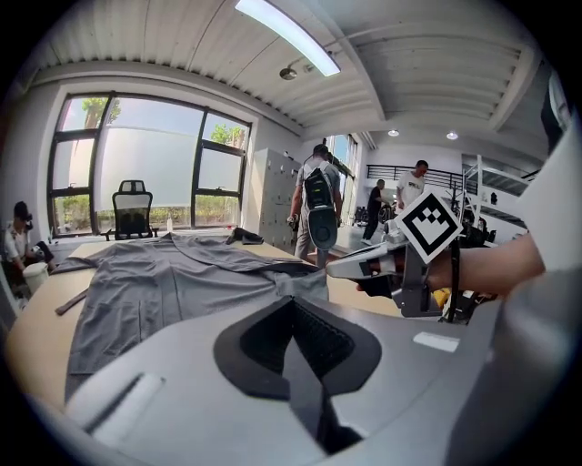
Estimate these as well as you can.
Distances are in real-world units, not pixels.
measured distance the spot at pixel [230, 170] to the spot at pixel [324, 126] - 7.2 ft
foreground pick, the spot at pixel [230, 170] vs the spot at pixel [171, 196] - the spot at pixel [171, 196]
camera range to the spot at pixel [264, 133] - 7.7 ft
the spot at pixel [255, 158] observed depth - 7.3 ft
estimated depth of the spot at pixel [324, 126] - 8.2 ft
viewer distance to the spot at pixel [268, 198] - 7.4 ft
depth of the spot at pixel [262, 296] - 1.1 ft
